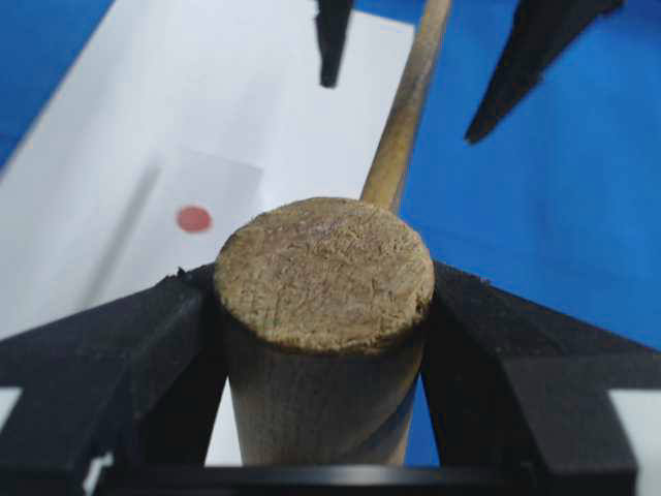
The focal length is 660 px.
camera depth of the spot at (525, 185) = 46 cm
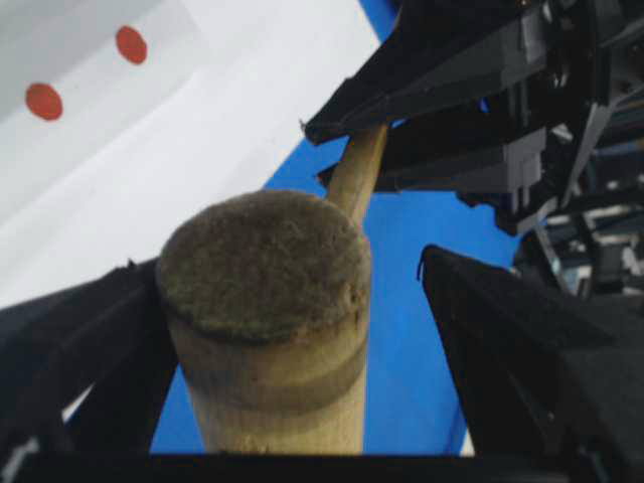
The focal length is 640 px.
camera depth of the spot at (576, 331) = 10 cm
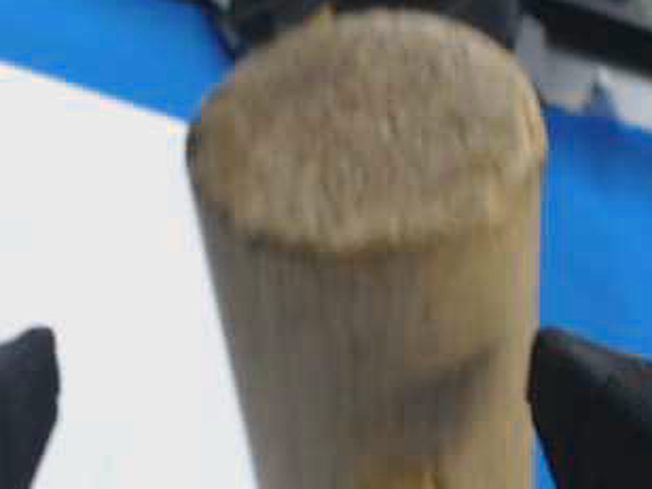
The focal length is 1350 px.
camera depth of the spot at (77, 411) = 43 cm
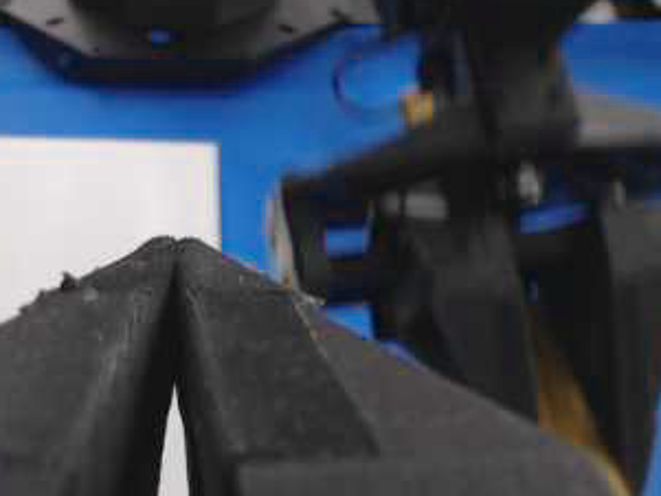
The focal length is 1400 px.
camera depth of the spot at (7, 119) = 68 cm
